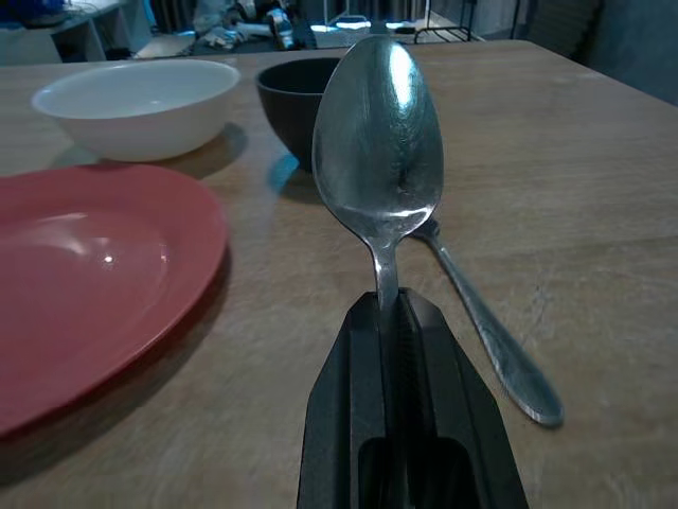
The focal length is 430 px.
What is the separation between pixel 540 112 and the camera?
420 millimetres

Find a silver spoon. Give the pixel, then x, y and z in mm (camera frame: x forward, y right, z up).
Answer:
(379, 148), at (131, 12, 30)

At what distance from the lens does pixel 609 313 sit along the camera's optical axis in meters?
0.20

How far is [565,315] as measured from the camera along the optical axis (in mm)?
199

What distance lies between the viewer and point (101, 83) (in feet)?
1.26

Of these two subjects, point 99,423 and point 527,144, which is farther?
point 527,144

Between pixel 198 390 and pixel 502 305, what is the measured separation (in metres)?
0.14

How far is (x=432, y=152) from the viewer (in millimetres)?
131

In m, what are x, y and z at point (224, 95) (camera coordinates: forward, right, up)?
(0.325, -0.086, 0.115)

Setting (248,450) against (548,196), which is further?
(548,196)

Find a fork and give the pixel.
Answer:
(481, 330)

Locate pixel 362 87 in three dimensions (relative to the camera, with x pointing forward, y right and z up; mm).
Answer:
(132, 7, 49)

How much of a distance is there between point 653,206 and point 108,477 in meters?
0.32

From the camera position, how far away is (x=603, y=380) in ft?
0.56

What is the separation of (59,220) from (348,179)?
210 mm

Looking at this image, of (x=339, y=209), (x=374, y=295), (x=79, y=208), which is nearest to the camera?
(x=374, y=295)

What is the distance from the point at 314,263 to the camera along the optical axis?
232mm

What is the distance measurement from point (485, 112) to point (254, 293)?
322 mm

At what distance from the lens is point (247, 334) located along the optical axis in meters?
0.19
